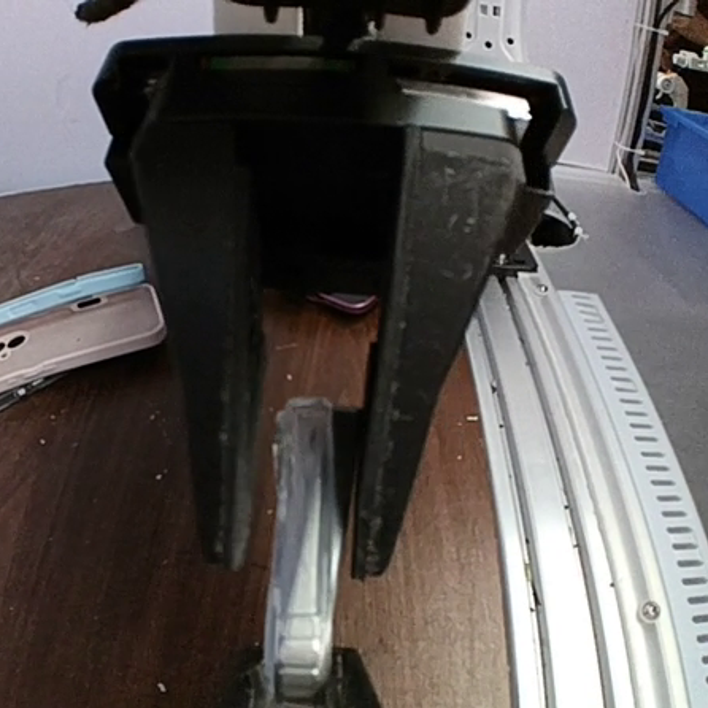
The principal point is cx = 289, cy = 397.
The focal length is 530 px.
<question>Estimate the camera-relative 3D coordinates of the phone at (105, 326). Units: cm. Axes: x right, y up, z backward.</question>
<answer>(-13.7, 5.2, -37.8)</answer>
